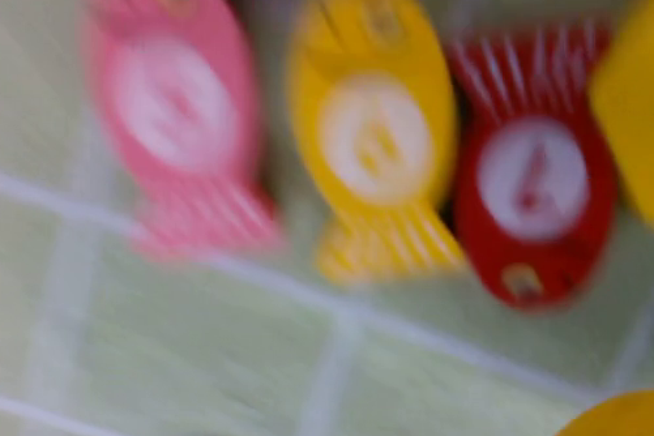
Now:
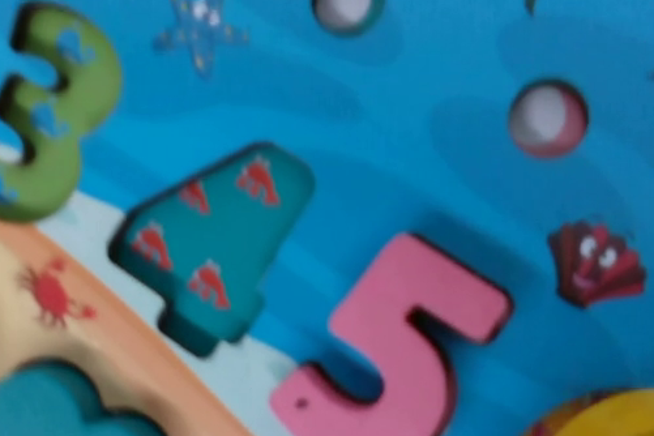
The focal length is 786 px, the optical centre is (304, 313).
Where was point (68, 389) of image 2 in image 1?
out of view
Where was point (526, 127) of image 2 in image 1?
out of view
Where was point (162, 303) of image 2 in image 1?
out of view
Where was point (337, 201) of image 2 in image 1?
out of view
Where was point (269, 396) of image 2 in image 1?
out of view
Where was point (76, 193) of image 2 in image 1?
out of view
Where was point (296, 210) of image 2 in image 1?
out of view
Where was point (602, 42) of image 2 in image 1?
out of view
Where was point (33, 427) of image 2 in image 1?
out of view
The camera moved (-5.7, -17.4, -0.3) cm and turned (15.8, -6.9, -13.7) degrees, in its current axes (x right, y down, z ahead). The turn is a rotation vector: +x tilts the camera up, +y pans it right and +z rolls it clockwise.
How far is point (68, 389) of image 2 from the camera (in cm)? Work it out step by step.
Same point in image 1: out of view, so can't triangulate
Depth by eye: about 13.7 cm
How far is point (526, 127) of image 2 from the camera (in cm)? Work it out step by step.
Same point in image 1: out of view, so can't triangulate
Depth by eye: about 12.9 cm
